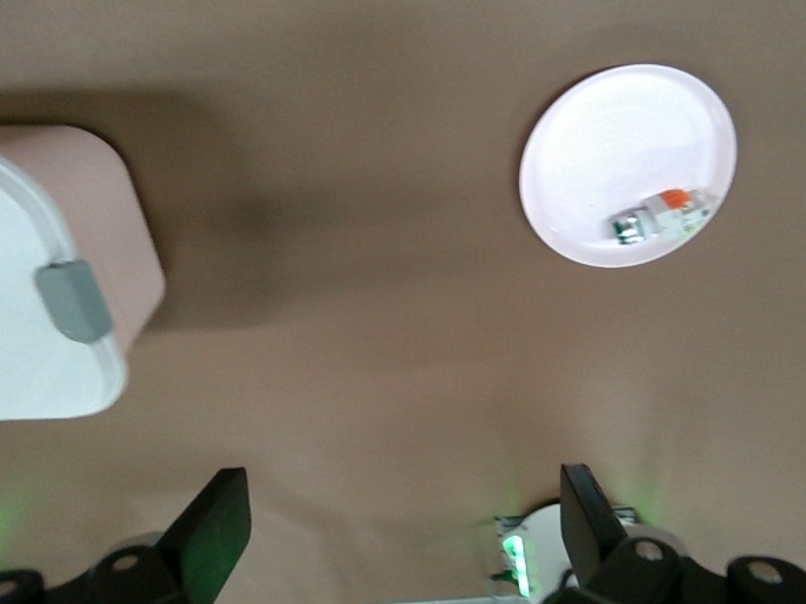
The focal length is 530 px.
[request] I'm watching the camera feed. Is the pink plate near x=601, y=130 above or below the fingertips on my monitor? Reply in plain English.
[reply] The pink plate near x=601, y=130 appears above the fingertips in the image.
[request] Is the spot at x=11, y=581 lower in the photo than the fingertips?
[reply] Yes.
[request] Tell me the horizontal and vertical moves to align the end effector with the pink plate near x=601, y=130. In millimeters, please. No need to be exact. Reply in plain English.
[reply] Move 155 mm right and 157 mm up to align with the pink plate near x=601, y=130.
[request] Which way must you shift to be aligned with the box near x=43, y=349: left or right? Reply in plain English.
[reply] From what I can see, left.
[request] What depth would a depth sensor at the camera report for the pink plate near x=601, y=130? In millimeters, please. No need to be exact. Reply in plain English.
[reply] The camera is 462 mm from the pink plate near x=601, y=130.
